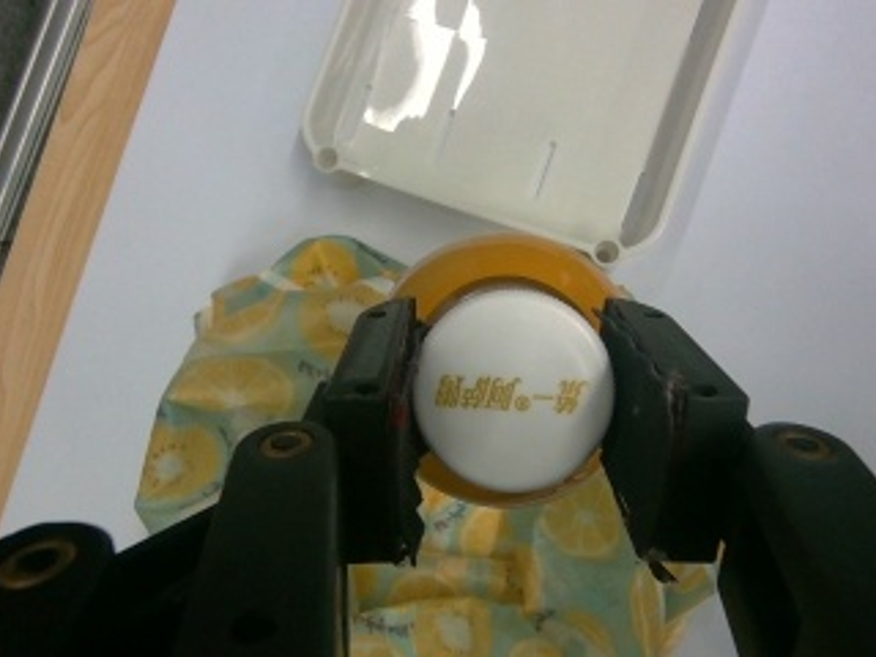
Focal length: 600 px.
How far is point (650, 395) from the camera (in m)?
0.081
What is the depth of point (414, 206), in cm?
36.2
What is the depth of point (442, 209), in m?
0.359
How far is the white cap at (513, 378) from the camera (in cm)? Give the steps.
Physical size ≈ 3.2 cm
Endpoints: (513, 288), (513, 491)
Size in the image = 491 − 288 = 203 px
Depth = focal length × physical size ÷ size in the image = 600 × 3.2 ÷ 203 = 9.5 cm
